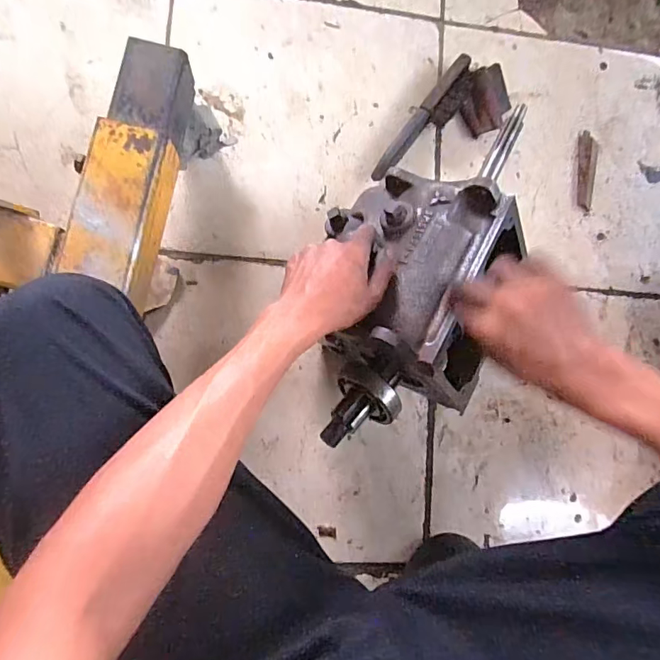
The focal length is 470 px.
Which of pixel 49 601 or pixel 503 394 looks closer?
pixel 49 601

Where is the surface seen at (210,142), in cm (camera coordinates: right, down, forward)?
(-15.4, -24.3, 59.8)

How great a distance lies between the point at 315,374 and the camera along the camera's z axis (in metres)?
0.643

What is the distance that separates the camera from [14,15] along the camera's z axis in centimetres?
62.5

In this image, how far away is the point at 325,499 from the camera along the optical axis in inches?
24.77

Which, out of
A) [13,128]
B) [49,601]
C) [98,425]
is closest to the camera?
[49,601]

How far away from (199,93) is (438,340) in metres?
0.491

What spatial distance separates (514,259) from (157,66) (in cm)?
40.7

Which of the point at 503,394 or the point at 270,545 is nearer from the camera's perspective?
the point at 270,545

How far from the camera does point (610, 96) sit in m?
0.735

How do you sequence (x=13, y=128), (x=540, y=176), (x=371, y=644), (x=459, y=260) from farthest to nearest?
(x=540, y=176)
(x=13, y=128)
(x=459, y=260)
(x=371, y=644)

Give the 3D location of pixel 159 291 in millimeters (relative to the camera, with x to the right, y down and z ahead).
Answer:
(-225, -52, 615)

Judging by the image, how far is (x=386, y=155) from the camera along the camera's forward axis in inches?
25.91

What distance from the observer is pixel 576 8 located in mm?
739

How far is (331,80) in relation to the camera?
0.678 metres

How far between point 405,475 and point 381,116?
52.0cm

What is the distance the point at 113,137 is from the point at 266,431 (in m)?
0.390

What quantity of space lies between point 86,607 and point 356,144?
2.050 ft

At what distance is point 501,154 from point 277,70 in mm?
344

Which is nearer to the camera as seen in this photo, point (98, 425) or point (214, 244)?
point (98, 425)

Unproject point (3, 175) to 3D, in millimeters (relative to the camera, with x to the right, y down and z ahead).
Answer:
(-426, -202, 606)

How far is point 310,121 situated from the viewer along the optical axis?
670mm

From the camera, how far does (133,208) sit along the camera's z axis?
46.6 cm
